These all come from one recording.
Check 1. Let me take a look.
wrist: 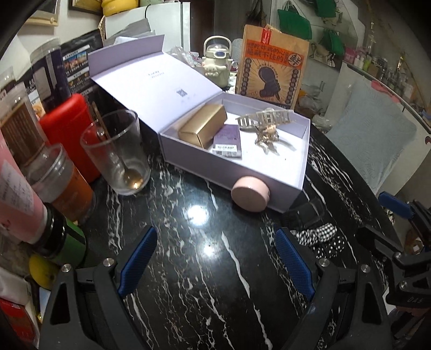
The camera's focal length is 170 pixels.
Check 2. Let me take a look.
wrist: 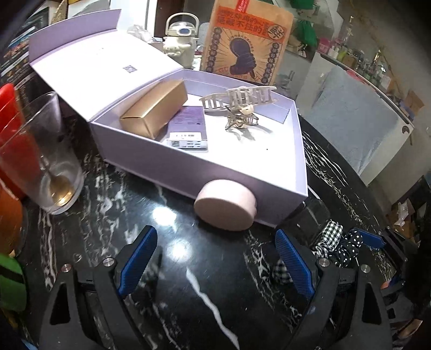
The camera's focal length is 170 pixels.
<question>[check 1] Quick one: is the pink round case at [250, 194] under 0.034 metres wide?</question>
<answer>no</answer>
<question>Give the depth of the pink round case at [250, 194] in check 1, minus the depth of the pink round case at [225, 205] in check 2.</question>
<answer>0.081 metres</answer>
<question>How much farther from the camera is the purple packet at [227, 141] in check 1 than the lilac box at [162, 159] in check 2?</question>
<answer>0.154 metres</answer>
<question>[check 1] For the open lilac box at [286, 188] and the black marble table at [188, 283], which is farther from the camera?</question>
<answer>the open lilac box</answer>
